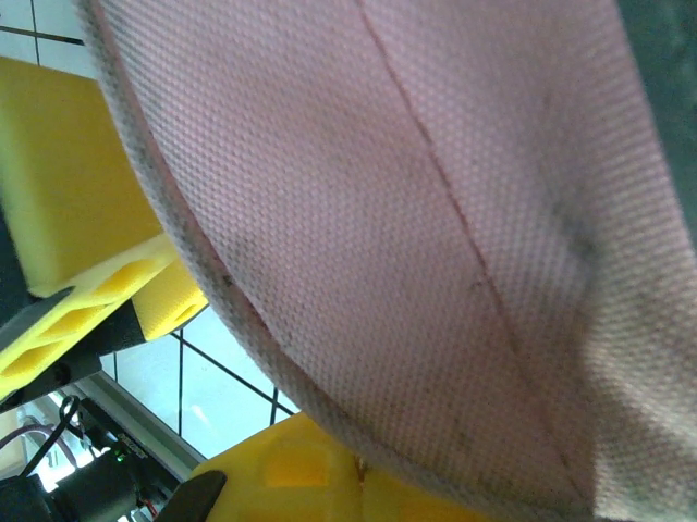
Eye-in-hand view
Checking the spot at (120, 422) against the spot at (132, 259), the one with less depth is the spot at (132, 259).
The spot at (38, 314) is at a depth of 6 cm.
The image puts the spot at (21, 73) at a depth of 6 cm.
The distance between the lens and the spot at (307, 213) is 5 cm.
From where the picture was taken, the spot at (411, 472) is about 6 cm away.
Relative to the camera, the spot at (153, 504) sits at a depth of 40 cm.
